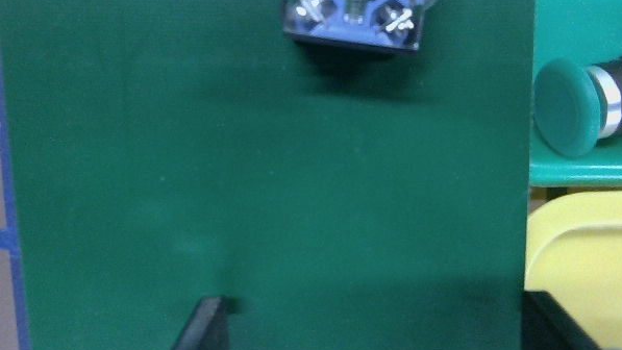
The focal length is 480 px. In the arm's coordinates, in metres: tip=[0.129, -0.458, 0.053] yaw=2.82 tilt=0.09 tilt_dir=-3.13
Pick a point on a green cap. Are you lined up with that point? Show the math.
Green cap: at (568, 108)
Going straight down, the gripper lands at: (371, 304)
Gap right in the image ≈ 0.080 m
Gap up in the image ≈ 0.063 m
Image right, in the arm's axes = (cos(yaw), sin(yaw)) = (cos(2.82), sin(2.82)) = (-0.949, 0.316)
Image up, in the arm's axes = (-sin(yaw), cos(yaw)) = (-0.316, -0.949)
Move = gap right · image right + gap up · image up = 0.080 · (-0.949, 0.316) + 0.063 · (-0.316, -0.949) = (-0.096, -0.035) m
Target = tip + move = (0.129, -0.458) + (-0.096, -0.035) = (0.033, -0.493) m
Length of the move = √((-0.096)² + (-0.035)²) = 0.102 m
Lined up (within 0.02 m)? 0.102 ≥ 0.02, so no
